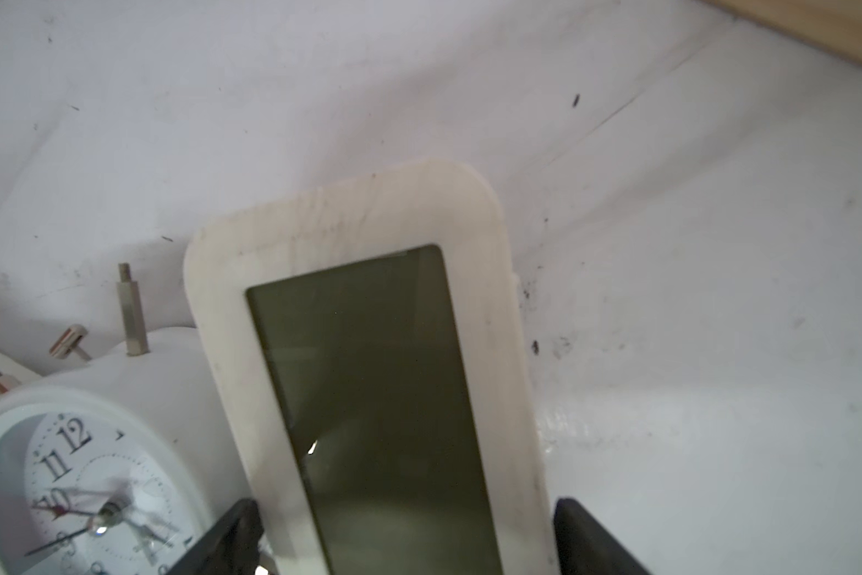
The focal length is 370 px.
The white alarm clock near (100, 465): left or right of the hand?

Left, as far as I can tell.

